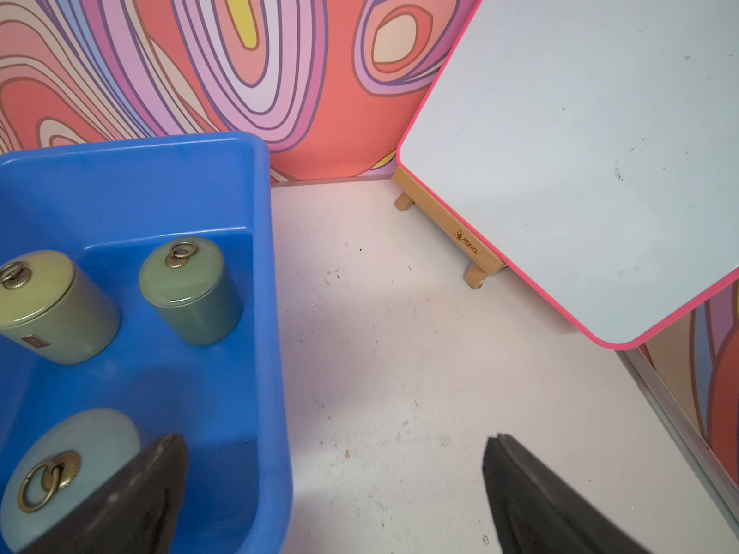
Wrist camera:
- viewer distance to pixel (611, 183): 32 cm.
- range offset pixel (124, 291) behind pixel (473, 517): 9 cm.
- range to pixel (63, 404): 28 cm.
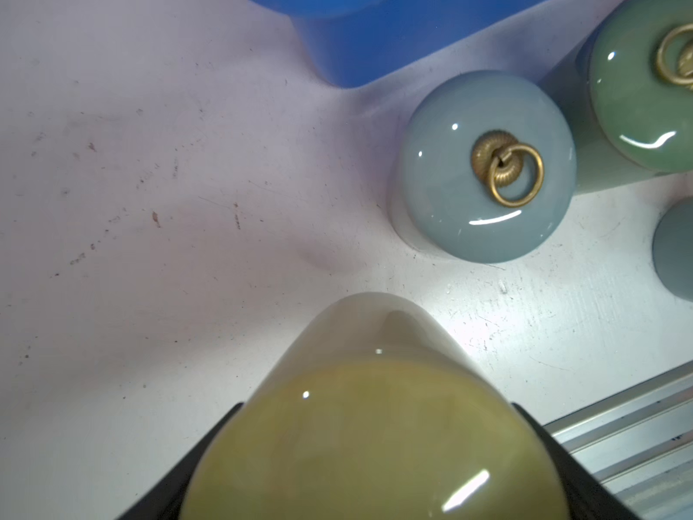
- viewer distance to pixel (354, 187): 21 cm.
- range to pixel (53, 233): 22 cm.
